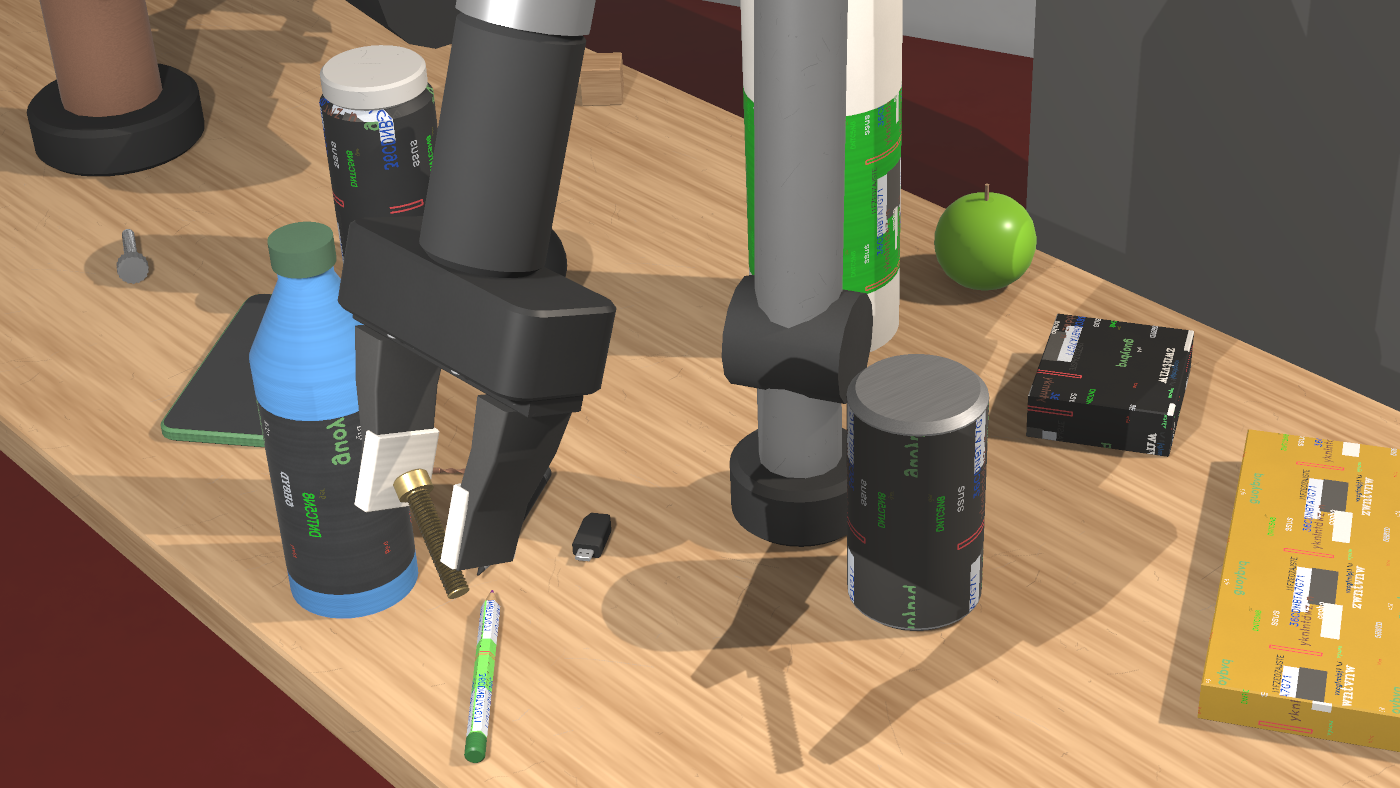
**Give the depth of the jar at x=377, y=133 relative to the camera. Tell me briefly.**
Estimated at 1.29 meters.

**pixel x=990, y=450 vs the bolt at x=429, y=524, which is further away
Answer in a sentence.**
The more distant is pixel x=990, y=450.

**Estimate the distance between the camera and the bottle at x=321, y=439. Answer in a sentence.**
The bottle at x=321, y=439 sits about 1.03 meters away.

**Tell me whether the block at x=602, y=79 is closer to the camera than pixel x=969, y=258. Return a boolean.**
false

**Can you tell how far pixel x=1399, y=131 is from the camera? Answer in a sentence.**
The camera is 2.41 meters from pixel x=1399, y=131.

